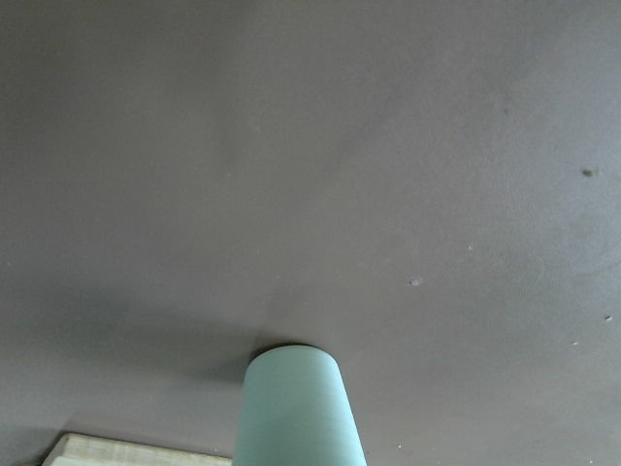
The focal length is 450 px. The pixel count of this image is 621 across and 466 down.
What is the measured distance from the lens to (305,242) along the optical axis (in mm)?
212

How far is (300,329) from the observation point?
0.850 feet

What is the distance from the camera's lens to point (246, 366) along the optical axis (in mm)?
280

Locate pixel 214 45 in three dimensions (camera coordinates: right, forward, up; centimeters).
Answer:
(-3.2, 14.8, 6.1)

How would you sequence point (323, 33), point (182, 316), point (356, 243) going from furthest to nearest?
point (182, 316)
point (356, 243)
point (323, 33)

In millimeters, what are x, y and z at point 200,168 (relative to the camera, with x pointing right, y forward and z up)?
(-45, 180, 25)

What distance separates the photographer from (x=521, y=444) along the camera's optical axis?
16.12 inches

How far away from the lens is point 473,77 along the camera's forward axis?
16.4 centimetres

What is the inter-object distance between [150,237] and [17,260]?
62 mm

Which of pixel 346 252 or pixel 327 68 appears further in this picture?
pixel 346 252

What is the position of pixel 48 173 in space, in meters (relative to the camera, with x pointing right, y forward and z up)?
(-0.103, 0.174, 0.023)

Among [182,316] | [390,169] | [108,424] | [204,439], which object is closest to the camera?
[390,169]

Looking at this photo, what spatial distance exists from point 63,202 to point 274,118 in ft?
0.31

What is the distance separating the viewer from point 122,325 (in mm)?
242

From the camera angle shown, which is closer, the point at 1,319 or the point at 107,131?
the point at 107,131

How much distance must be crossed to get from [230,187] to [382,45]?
8.1 centimetres

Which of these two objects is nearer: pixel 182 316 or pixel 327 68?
pixel 327 68

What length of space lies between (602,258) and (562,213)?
0.164 feet

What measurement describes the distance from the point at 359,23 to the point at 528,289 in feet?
0.59

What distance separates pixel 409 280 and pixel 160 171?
0.14 metres

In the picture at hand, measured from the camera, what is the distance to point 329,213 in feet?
0.66

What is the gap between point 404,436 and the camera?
1.223 feet

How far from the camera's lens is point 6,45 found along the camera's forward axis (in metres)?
0.14
